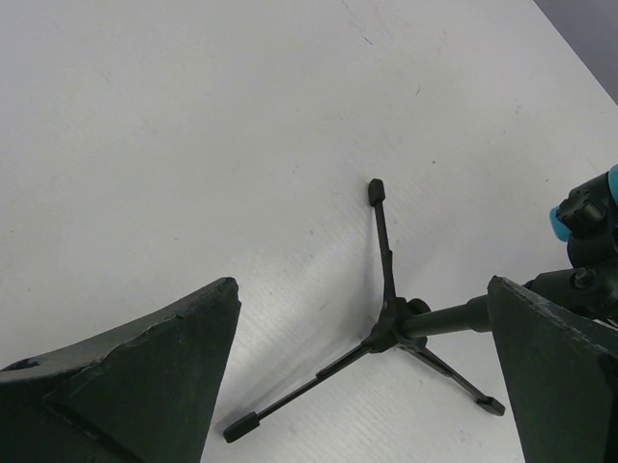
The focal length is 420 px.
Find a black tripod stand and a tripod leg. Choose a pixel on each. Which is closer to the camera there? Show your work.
Black tripod stand: at (385, 338), depth ≈ 27.9 cm
Tripod leg: at (245, 423), depth ≈ 25.1 cm
Compare the depths: 25.1 < 27.9
Closer: tripod leg
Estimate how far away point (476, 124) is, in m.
0.43
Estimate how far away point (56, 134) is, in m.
0.26
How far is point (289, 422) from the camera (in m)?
0.27
